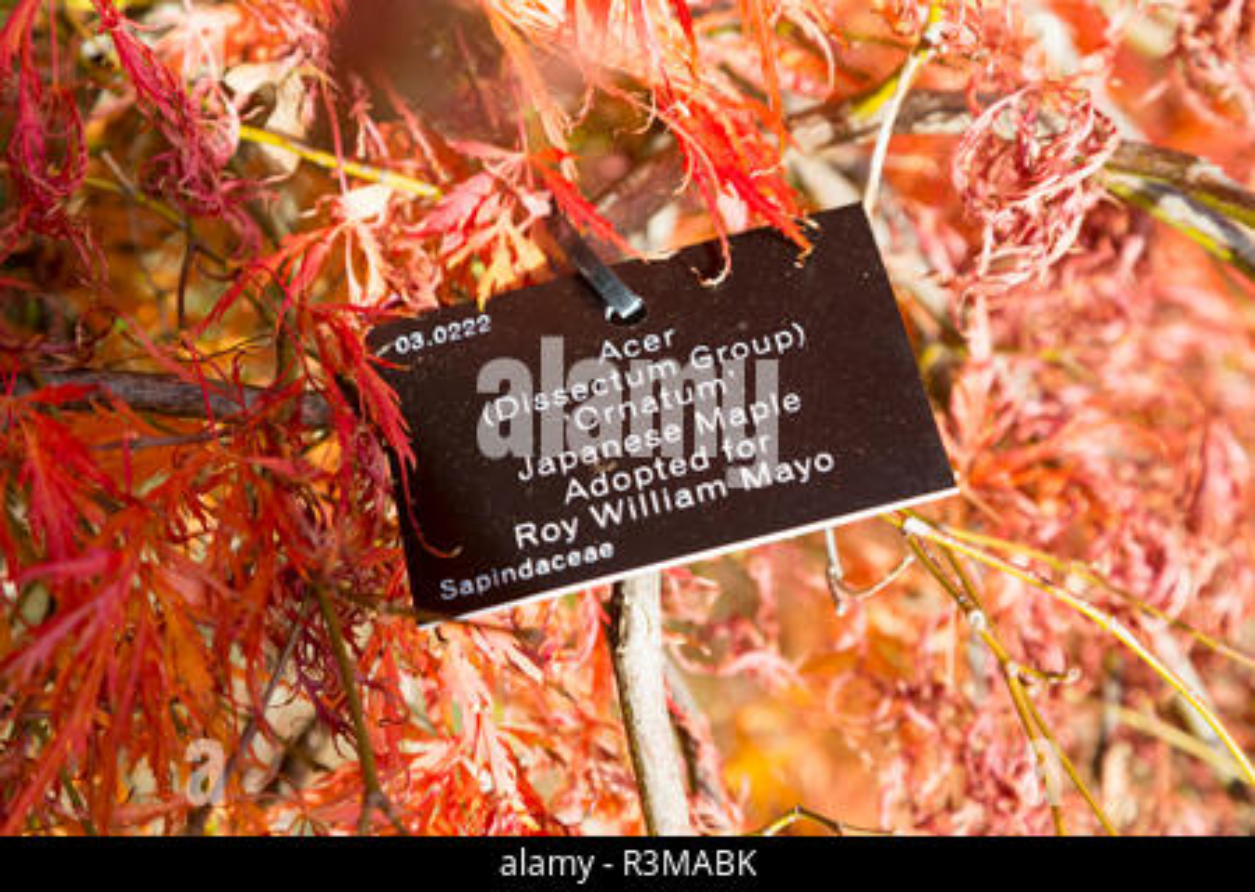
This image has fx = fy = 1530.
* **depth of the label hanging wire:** 25.1 centimeters
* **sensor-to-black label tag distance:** 24.5 centimeters
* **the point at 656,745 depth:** 26.0 centimeters
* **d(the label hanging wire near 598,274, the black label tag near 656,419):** 2.6 centimeters
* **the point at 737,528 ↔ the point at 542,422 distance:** 3.6 centimeters
